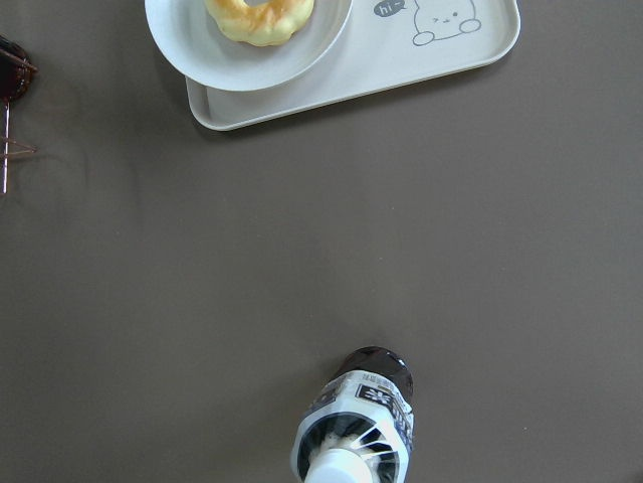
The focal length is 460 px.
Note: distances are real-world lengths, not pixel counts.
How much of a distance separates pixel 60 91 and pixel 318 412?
44.5cm

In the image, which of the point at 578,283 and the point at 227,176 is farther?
the point at 227,176

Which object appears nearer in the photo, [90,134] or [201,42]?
[201,42]

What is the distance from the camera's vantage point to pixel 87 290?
0.471 metres

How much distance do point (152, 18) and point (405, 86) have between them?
0.805ft

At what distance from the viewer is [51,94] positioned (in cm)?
49.7

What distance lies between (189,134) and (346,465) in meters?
0.351

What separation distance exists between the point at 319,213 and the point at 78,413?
31.3 cm

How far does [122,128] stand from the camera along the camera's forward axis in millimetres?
476

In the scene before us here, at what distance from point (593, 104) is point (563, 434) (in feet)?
0.890

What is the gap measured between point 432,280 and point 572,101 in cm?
19.0

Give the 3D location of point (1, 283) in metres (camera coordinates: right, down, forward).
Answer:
(-0.342, 0.046, 0.493)

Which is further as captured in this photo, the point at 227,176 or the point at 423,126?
the point at 227,176

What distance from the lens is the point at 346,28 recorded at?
1.418 feet

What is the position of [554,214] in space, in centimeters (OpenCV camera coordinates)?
(19.2, -2.1, 38.6)

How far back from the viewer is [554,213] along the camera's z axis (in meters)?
0.386

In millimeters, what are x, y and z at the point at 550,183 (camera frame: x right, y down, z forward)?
(190, -47, 388)

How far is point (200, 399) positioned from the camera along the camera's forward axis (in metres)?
0.438

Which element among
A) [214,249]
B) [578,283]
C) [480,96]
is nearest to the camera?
[578,283]

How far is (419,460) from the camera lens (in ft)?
1.295

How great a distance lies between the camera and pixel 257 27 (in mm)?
415

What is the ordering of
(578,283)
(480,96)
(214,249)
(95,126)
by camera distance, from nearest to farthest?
1. (578,283)
2. (480,96)
3. (214,249)
4. (95,126)

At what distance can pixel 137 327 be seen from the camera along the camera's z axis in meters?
0.457
